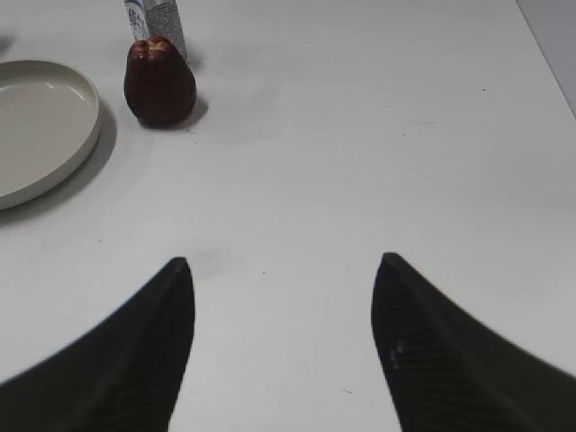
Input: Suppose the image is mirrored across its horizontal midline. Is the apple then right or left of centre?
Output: left
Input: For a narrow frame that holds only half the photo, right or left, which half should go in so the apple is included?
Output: left
